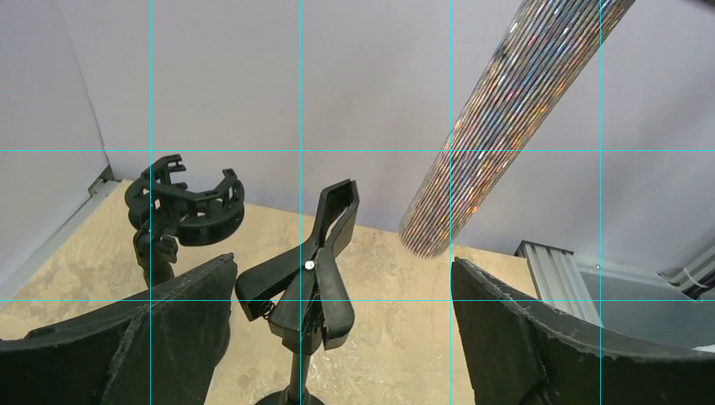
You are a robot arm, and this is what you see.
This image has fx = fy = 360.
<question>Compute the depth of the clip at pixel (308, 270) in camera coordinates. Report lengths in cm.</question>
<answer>15.5</answer>
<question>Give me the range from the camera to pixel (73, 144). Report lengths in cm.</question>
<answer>52.0</answer>
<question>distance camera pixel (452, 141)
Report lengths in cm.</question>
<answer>19.3</answer>
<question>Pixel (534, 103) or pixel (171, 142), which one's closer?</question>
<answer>pixel (534, 103)</answer>
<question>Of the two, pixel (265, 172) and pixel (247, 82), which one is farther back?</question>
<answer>pixel (265, 172)</answer>
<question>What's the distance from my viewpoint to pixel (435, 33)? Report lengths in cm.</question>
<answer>44.1</answer>
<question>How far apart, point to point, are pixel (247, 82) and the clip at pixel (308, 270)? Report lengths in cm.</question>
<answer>42.3</answer>
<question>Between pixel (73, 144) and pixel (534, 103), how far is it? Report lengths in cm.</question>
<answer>61.5</answer>
